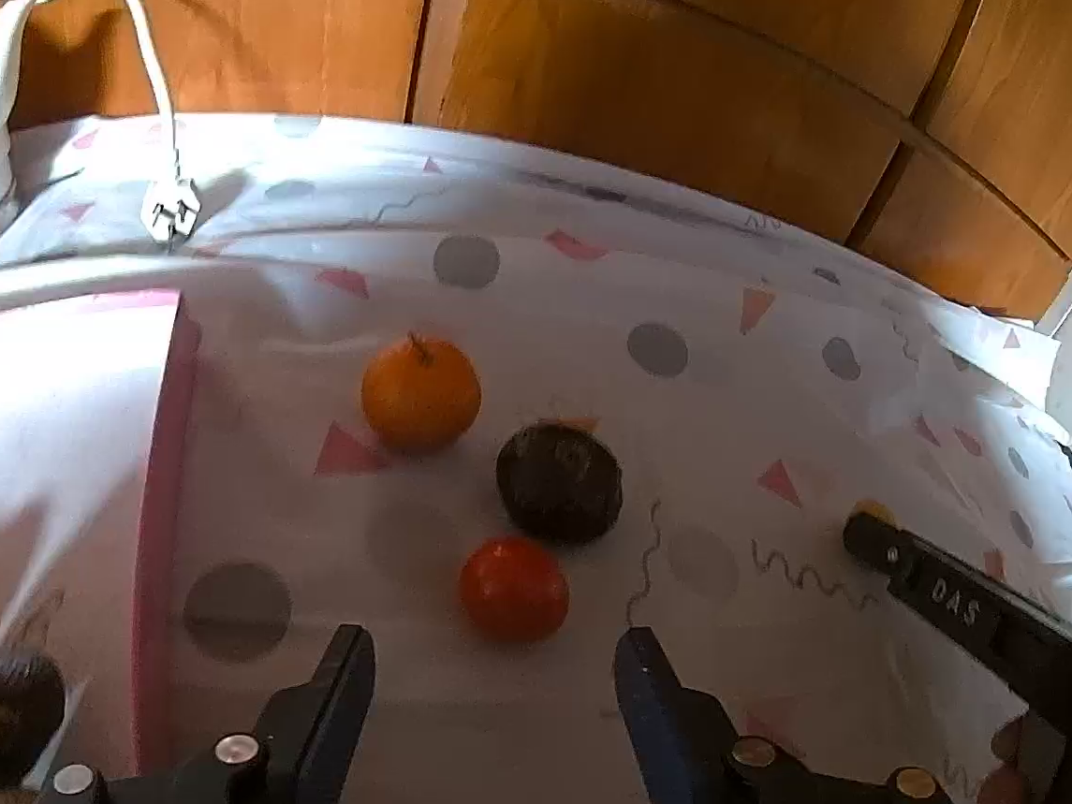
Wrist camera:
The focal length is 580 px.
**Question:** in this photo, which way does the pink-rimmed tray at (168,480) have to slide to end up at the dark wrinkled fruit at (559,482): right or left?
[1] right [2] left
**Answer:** 1

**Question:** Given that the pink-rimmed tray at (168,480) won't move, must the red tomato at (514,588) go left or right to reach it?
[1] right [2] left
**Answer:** 2

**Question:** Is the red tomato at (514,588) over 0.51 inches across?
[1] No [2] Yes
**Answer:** 2

